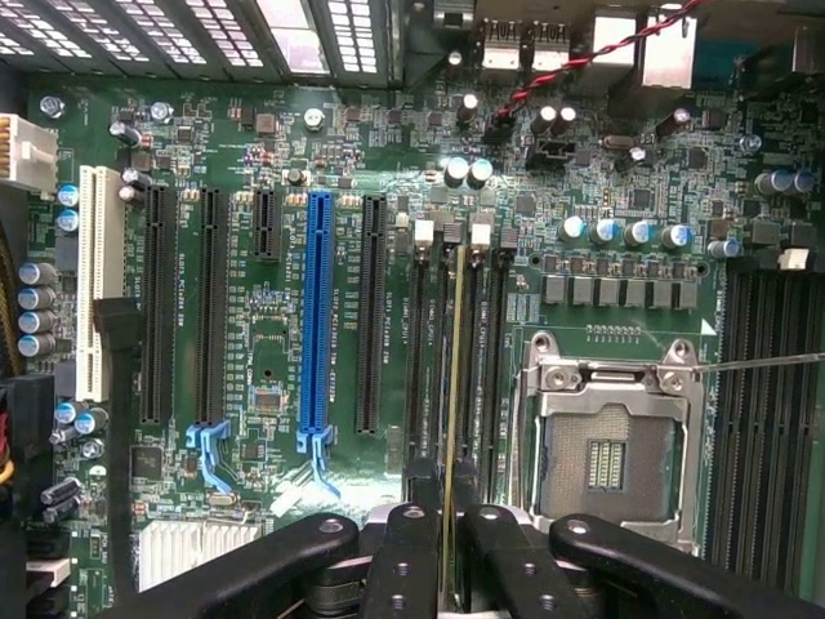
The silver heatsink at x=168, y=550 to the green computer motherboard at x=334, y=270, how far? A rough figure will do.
12 cm.
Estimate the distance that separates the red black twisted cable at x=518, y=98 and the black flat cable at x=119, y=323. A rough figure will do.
16 cm.
